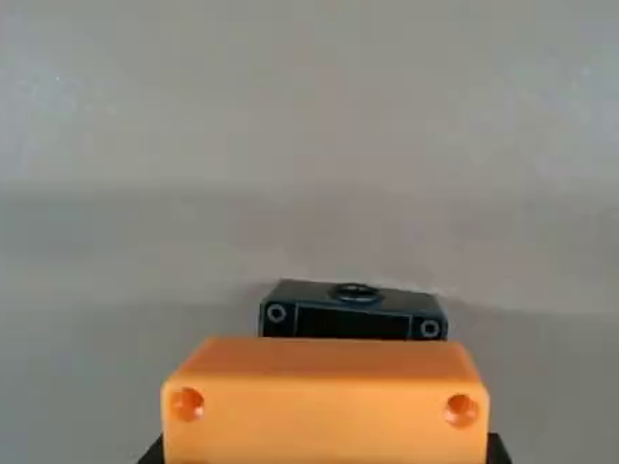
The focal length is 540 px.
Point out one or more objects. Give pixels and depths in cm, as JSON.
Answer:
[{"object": "orange button box", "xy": [325, 452], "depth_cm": 12.4}, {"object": "small black block", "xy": [353, 311], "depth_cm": 19.4}]

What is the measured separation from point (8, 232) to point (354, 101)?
0.157m

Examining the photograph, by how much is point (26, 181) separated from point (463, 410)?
202 millimetres

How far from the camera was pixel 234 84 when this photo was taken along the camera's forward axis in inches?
8.77

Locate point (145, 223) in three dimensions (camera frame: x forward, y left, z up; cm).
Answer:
(23.4, 6.8, 0.3)

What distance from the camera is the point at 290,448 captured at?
4.91 inches

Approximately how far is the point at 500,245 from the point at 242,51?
131mm

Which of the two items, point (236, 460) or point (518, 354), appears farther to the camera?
point (518, 354)

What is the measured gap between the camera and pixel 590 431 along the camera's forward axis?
22.3 cm

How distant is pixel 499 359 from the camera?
224 millimetres

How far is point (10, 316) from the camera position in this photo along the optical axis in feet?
0.806

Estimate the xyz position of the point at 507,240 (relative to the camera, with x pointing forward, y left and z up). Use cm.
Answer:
(21.8, -8.3, -0.4)

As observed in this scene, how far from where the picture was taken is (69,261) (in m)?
0.239

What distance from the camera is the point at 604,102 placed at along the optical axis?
20.7 centimetres

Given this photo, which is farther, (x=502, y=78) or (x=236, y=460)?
(x=502, y=78)

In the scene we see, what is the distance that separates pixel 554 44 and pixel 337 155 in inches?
3.76

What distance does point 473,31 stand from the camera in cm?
21.0

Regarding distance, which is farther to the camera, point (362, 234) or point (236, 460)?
point (362, 234)
